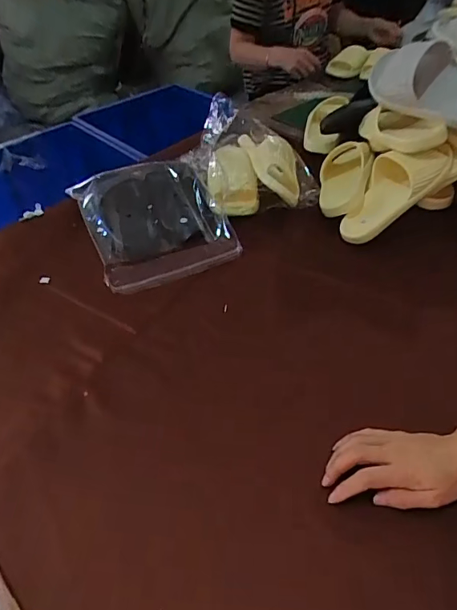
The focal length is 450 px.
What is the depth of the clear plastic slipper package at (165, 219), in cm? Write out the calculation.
Endpoints: (103, 279), (232, 226)
Actual size ≈ 25.8 cm
Size in pixels = √((232 - 103)² + (279 - 226)²) = 139 px
Depth = focal length · actual size / size in pixels = 450 · 25.8 / 139 = 83.5 cm
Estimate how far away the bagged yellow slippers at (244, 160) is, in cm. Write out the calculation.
Endpoints: (204, 123), (317, 203)
Actual size ≈ 27.8 cm
Size in pixels = √((317 - 204)² + (203 - 123)²) = 138 px
Depth = focal length · actual size / size in pixels = 450 · 27.8 / 138 = 90.7 cm
